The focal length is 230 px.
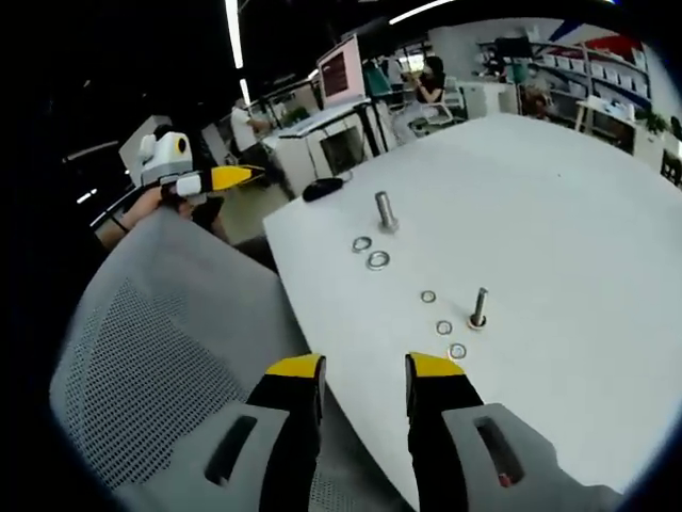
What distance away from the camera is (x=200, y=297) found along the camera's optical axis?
0.659ft

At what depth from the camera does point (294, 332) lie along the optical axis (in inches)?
12.12

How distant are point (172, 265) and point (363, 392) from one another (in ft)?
0.80

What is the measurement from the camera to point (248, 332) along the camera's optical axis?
0.23m

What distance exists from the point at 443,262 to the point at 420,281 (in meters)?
0.04

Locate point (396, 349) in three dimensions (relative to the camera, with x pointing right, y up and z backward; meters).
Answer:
(0.043, -0.099, -0.220)

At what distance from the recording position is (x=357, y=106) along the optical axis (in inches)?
23.21

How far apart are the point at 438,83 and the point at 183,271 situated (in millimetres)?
2478

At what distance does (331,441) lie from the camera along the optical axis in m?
0.17

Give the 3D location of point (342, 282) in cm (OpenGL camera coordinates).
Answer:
(-1.9, -3.9, -31.9)

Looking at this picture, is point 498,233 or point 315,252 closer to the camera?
point 498,233

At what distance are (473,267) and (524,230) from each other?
116 mm

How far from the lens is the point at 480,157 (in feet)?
1.56

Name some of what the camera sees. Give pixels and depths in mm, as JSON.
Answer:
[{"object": "thin threaded stud", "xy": [481, 307], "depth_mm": 184}]

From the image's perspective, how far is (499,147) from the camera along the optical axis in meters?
0.49

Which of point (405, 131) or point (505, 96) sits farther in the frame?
point (505, 96)

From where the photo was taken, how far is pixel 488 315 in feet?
0.69

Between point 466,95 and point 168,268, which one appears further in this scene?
point 466,95
